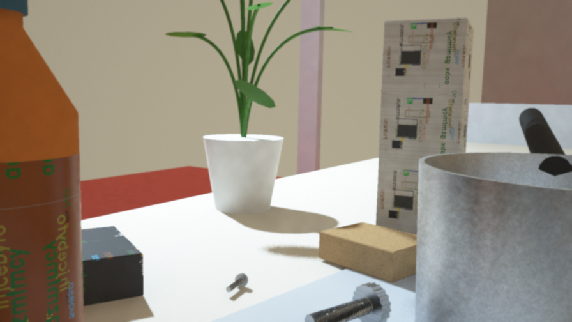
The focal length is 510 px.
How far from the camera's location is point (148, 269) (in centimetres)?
38.9

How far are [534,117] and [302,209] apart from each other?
272 millimetres

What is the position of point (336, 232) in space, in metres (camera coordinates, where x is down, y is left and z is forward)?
(0.058, -0.041, 0.412)

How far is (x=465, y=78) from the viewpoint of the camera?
435 mm

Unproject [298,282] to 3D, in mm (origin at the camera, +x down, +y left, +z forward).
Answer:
(87, -9, 369)

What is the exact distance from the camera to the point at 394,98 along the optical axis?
0.444 m

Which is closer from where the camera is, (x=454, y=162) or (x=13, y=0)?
(x=13, y=0)

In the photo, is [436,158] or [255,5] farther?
[255,5]

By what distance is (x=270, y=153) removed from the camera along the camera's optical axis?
578 mm

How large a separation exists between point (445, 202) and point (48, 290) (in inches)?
7.19

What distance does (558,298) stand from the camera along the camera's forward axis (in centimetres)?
21.2

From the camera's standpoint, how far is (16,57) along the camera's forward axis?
19.9 cm

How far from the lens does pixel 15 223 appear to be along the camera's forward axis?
19.3 cm

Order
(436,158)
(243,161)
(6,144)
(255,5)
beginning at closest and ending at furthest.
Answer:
(6,144)
(436,158)
(255,5)
(243,161)

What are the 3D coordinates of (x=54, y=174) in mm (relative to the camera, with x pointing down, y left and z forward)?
(5, 92, 203)

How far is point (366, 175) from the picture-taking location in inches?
35.72

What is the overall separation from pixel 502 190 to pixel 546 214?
2.0 cm

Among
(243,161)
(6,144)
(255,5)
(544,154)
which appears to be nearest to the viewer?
(6,144)

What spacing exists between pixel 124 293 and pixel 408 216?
245 millimetres

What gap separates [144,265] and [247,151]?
0.200 metres

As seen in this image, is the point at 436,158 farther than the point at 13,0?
Yes

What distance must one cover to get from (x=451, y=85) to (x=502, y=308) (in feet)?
0.781

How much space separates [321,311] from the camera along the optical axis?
0.274 meters
